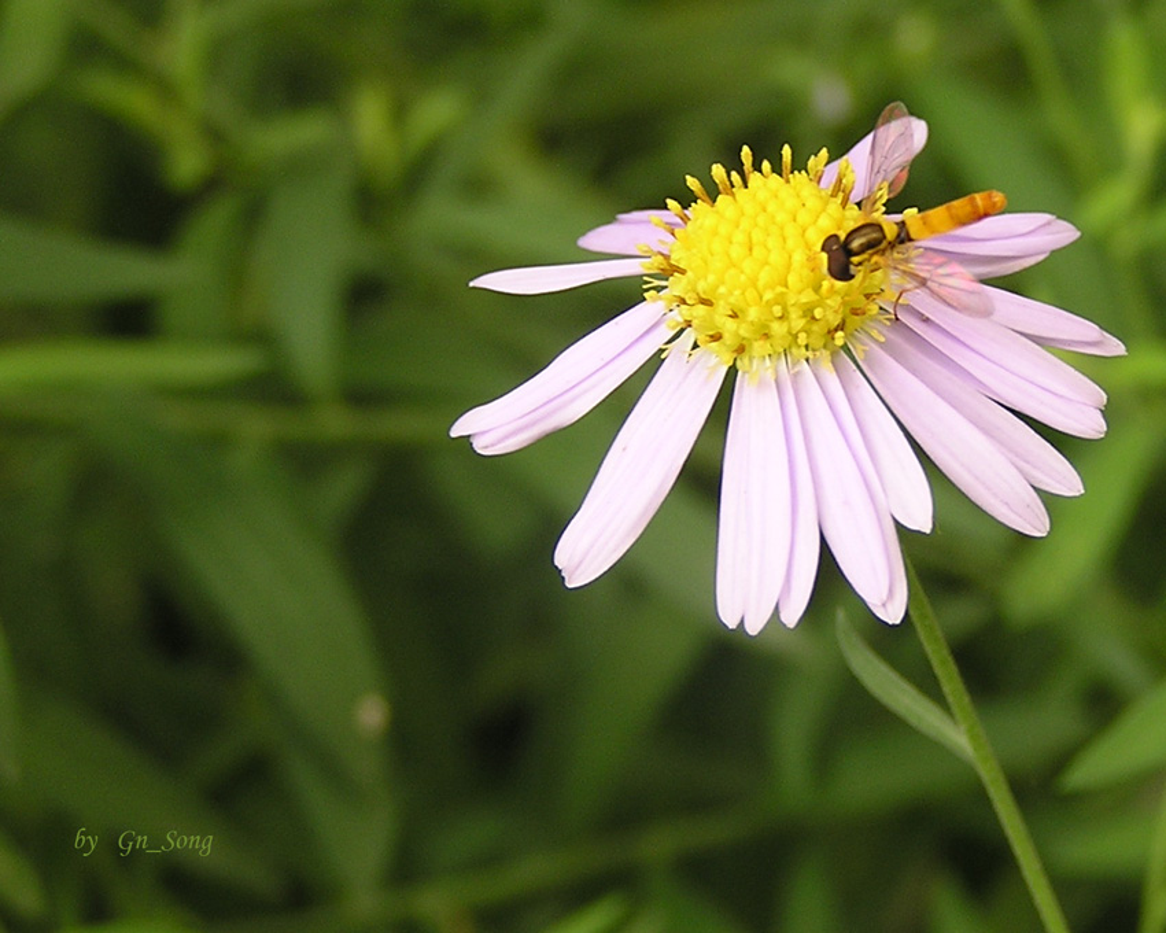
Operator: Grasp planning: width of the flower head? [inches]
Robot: Looks like 1.2 inches.
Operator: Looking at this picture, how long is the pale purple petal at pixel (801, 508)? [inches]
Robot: 0.4 inches.
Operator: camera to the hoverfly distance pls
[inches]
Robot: Around 3.8 inches.
